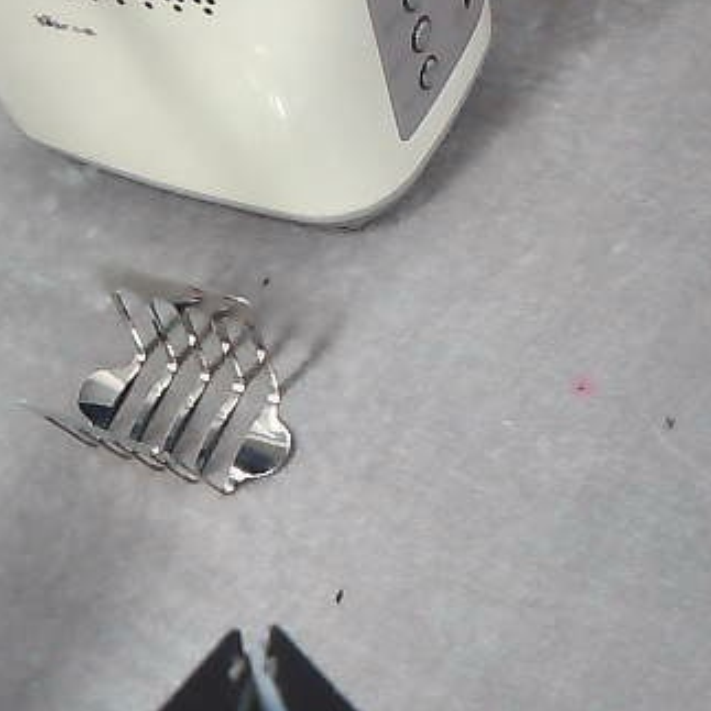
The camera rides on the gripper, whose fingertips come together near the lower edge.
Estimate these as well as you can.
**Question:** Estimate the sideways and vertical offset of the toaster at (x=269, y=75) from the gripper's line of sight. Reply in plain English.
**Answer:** You point straight at the toaster at (x=269, y=75) after moving 0.5 centimetres to the right and 7.3 centimetres up.

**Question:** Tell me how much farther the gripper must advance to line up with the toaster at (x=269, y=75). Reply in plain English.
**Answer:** Along where the gripper points, the separation between its tips and the toaster at (x=269, y=75) is 30.7 centimetres.

